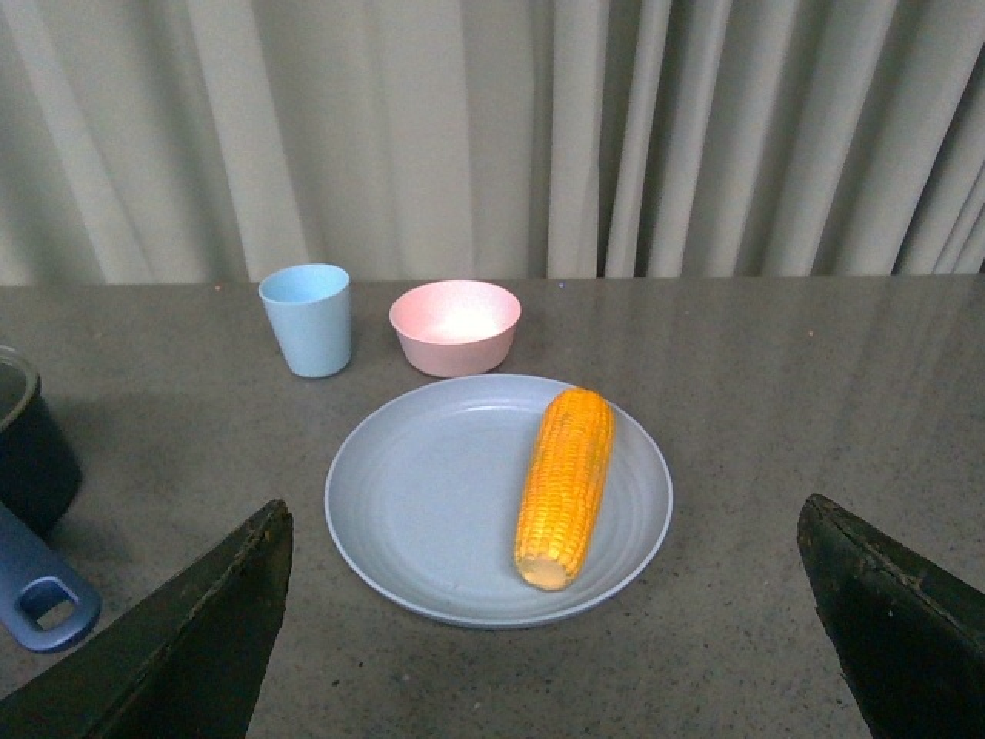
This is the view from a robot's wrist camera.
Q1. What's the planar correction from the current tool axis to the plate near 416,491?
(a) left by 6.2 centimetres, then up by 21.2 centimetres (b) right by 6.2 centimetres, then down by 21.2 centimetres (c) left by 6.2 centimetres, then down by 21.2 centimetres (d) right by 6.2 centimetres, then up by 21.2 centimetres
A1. c

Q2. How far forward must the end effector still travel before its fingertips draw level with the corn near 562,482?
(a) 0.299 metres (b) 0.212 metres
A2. b

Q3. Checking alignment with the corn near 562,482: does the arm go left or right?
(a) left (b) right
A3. b

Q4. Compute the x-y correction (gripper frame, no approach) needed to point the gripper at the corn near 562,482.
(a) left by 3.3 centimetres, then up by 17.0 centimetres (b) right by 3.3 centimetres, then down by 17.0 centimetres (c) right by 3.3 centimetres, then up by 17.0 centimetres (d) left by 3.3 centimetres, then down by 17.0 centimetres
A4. b

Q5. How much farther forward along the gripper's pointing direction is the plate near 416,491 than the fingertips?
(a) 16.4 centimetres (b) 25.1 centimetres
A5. b

